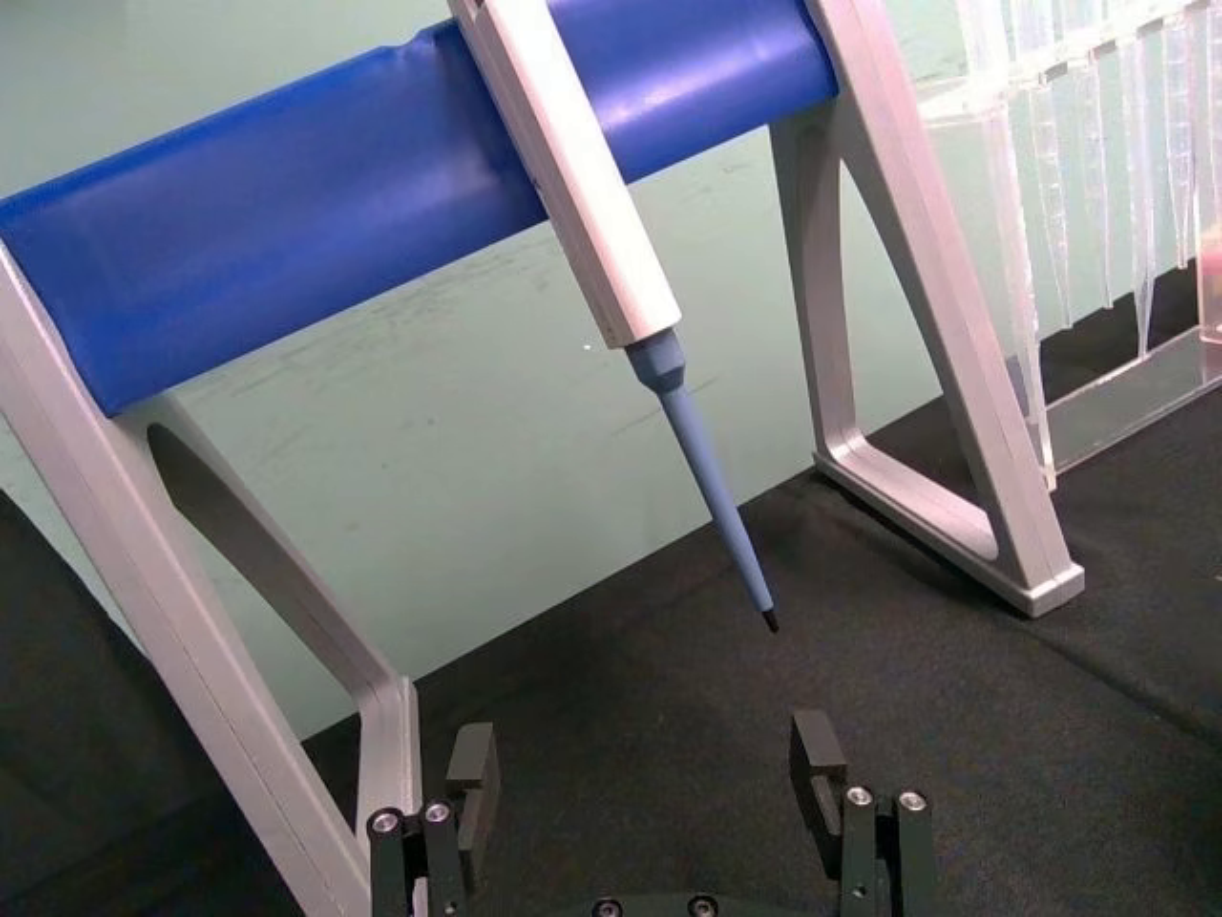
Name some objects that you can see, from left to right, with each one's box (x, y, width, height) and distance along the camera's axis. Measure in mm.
1. white and blue pipette: [451, 0, 326, 632]; 208 mm
2. clear plastic serological pipette: [957, 0, 99, 489]; 306 mm
3. clear plastic serological pipette: [1113, 0, 44, 357]; 390 mm
4. clear plastic serological pipette: [1163, 8, 32, 259]; 348 mm

